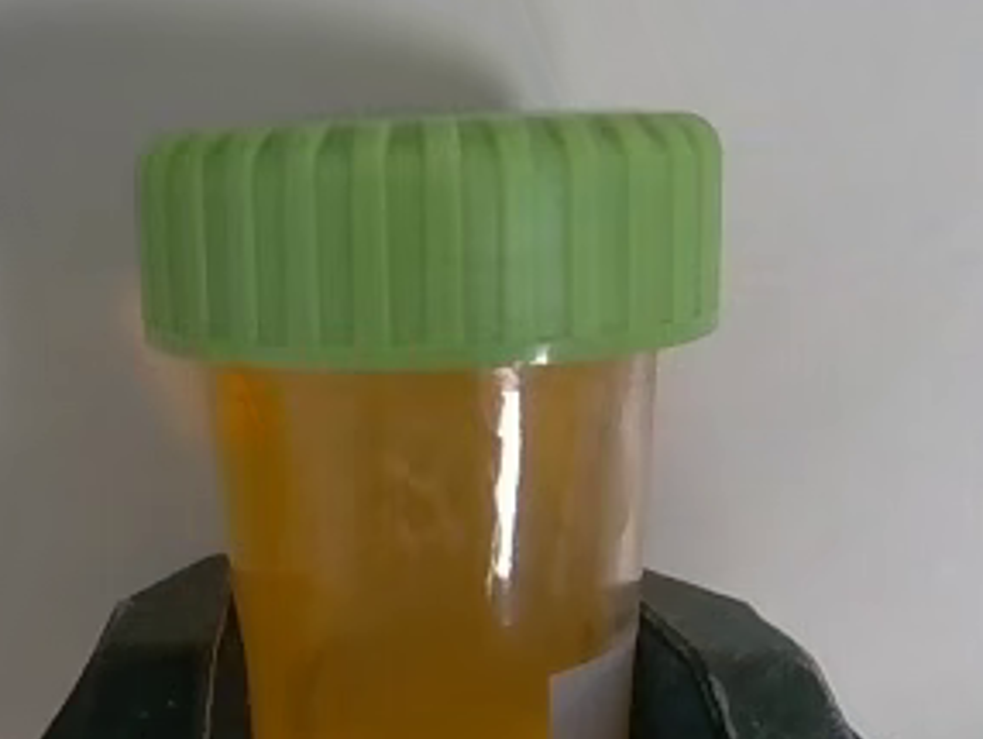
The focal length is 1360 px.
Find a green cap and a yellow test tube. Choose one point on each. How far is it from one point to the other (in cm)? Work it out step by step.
Green cap: at (362, 242), depth ≈ 7.1 cm
Yellow test tube: at (424, 311), depth ≈ 7.1 cm
Difference across the image ≈ 0.5 cm
Depth difference = 7.1 - 7.1 = 0.0 cm
Straight-line distance = sqrt(difference across the image^2 + depth difference^2) = sqrt(0.5^2 + 0.0^2) = 0.5 cm
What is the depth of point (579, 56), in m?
0.101
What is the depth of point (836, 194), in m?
0.103
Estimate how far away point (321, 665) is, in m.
0.080
